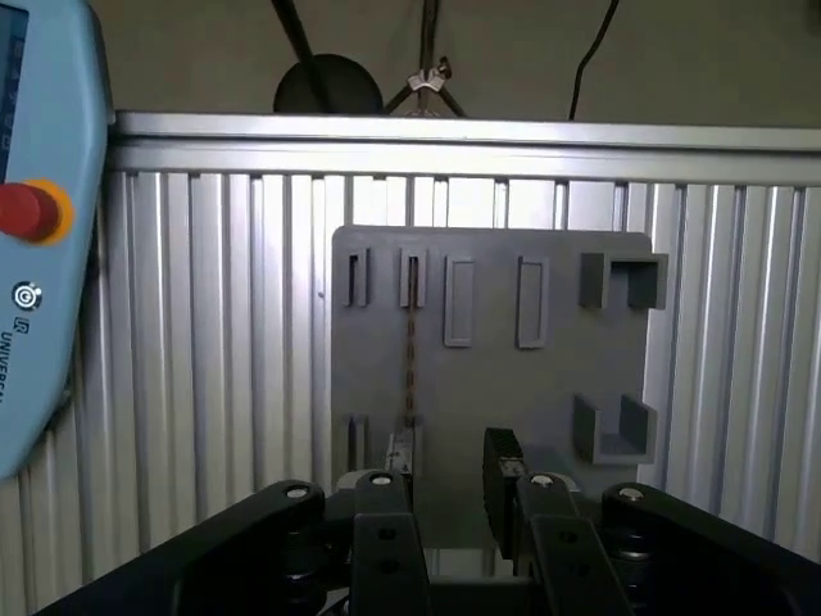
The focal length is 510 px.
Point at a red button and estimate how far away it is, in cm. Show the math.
Pixel: (30, 211)
Opposite edges: (30, 186), (30, 241)
Apparent span = 241 - 186 = 55 px
Real span: about 3.0 cm
Distance from the camera = focal length * real span / apparent span = 510 * 3.0 / 55 = 27.8 cm
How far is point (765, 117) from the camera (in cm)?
110.5
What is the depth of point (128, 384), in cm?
33.6
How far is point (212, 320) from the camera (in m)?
0.334
